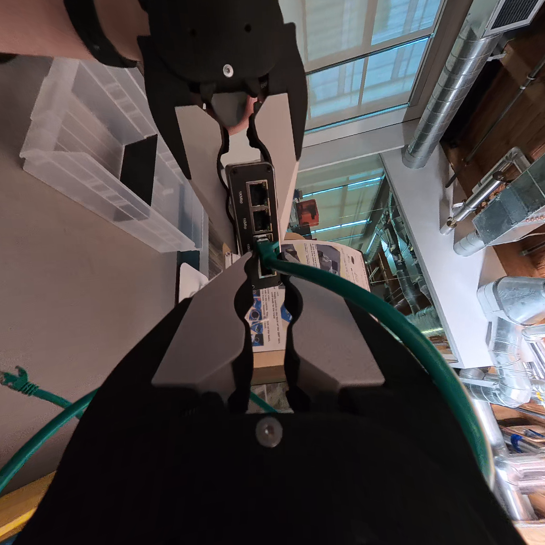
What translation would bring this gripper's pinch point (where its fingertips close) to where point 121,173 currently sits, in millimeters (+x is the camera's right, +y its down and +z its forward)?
(-294, -182, 293)

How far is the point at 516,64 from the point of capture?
199.4 centimetres

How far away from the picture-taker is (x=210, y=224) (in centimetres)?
141.0

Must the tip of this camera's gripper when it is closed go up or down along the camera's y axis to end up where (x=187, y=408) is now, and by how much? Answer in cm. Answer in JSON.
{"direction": "down", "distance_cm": 4.7}

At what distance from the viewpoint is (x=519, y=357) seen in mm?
2072

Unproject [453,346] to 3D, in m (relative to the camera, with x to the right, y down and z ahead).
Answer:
(1.911, 0.777, 2.411)

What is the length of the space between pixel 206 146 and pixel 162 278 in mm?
439

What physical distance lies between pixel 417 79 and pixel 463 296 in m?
2.644

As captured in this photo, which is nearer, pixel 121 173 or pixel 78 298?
pixel 78 298

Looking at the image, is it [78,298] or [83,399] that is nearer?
[83,399]

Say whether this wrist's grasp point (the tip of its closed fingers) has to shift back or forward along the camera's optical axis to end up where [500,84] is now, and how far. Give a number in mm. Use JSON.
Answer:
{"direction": "forward", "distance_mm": 2297}

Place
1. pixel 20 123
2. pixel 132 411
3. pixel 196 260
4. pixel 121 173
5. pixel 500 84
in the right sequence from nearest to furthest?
pixel 132 411 < pixel 20 123 < pixel 121 173 < pixel 196 260 < pixel 500 84

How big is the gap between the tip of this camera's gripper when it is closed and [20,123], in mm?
393

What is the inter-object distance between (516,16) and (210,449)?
3.009 m

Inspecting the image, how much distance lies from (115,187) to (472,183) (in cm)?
392.7

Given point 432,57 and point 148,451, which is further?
point 432,57

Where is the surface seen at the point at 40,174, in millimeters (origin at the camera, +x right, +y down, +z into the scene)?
(-298, -127, 294)

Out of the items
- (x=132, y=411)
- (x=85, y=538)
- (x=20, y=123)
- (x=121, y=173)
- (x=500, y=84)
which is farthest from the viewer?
(x=500, y=84)

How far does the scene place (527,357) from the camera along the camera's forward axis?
7.269ft

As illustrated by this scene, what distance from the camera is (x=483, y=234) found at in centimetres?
218.4

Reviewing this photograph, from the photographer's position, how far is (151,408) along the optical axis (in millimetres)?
58

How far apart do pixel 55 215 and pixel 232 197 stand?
331 mm

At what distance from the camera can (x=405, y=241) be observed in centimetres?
363.4

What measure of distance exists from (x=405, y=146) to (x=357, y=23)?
156.8cm

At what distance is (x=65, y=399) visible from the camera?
284 mm

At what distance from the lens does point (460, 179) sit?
116.56 inches

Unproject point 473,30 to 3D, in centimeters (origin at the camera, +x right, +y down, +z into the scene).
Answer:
(158.1, -191.0, 180.2)
